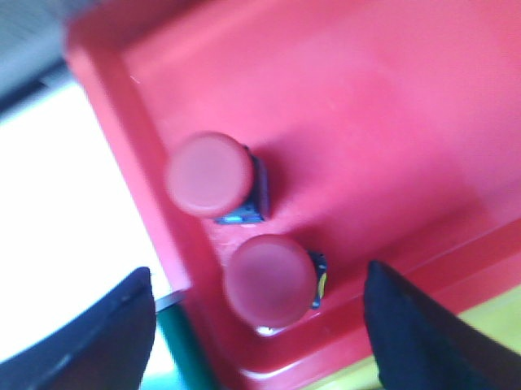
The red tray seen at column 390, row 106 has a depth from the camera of 23.7cm.
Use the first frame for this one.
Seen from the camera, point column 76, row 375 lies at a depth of 6.9cm.
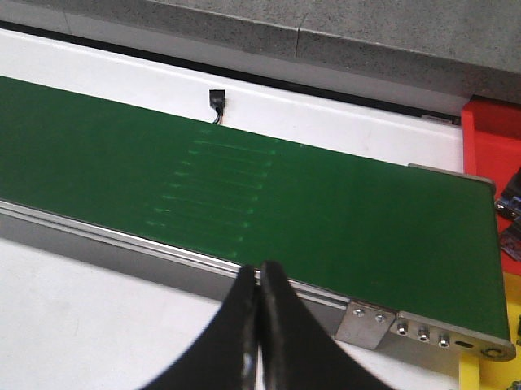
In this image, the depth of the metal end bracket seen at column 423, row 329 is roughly 28.0cm.
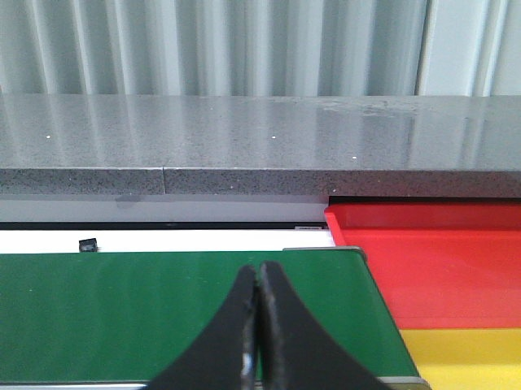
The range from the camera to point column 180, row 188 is 53.3cm.
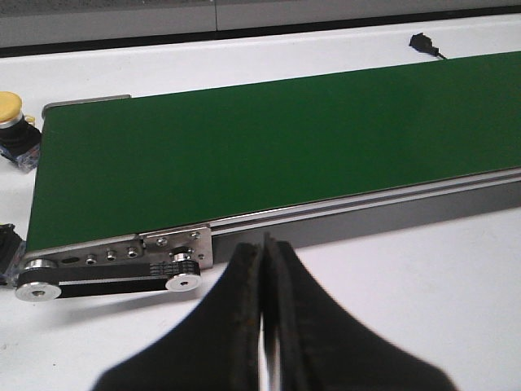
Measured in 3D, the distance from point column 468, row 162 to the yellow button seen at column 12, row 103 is 40.7cm.
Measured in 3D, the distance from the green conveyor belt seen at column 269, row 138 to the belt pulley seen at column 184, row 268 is 13.3cm.
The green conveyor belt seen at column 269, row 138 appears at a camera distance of 35.5cm.
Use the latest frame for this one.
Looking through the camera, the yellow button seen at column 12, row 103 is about 36.6cm away.
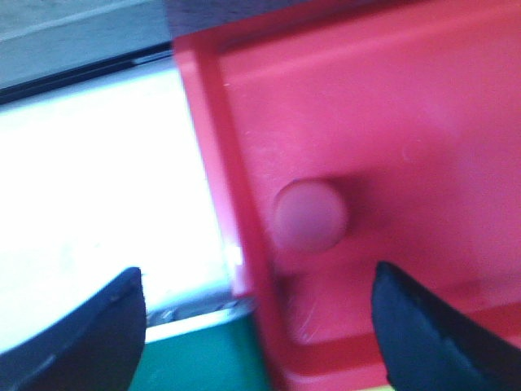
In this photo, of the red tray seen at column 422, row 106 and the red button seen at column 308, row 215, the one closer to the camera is the red button.
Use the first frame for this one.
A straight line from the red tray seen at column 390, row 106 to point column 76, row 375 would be 21.5cm long.
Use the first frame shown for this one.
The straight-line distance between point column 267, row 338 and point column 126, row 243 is 10.7cm.
